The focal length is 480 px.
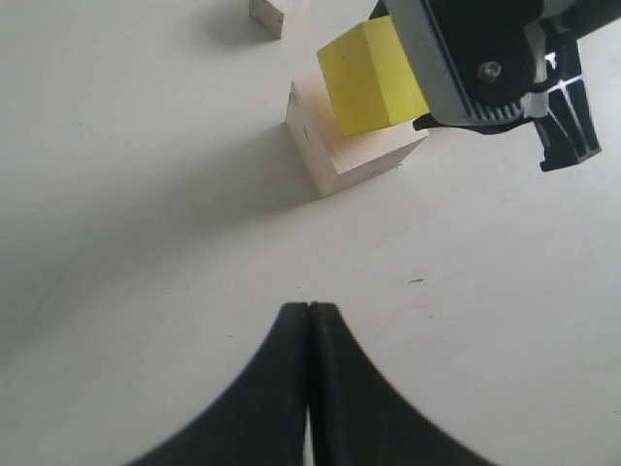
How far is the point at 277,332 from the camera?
0.10 metres

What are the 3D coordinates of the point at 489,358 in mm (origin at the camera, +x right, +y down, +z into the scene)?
(154, 126, 410)

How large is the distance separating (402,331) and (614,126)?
0.970 ft

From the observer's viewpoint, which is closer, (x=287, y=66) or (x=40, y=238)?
(x=40, y=238)

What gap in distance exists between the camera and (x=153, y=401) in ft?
1.22

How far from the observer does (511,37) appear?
6.22 inches

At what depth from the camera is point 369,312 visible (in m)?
0.41

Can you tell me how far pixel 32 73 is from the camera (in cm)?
41.7

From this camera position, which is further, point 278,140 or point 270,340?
point 278,140

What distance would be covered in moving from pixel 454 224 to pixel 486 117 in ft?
0.91

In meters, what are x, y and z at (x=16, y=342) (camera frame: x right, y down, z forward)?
(-0.223, 0.100, 0.369)

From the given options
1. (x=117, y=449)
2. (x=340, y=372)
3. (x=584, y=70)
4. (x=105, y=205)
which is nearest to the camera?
(x=340, y=372)

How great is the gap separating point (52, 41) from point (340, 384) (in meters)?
0.45

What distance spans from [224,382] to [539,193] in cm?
32.7

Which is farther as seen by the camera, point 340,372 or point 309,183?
point 309,183

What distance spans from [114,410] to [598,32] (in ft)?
1.87

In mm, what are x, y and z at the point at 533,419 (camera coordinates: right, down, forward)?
(188, 174, 404)

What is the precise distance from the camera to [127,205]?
0.40 meters

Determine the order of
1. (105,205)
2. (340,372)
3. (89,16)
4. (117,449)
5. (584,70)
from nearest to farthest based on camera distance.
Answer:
(340,372) → (117,449) → (105,205) → (89,16) → (584,70)

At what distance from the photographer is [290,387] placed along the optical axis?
0.258ft

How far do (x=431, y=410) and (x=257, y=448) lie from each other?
0.38 m

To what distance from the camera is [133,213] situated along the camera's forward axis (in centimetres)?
40.0

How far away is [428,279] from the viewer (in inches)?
16.48
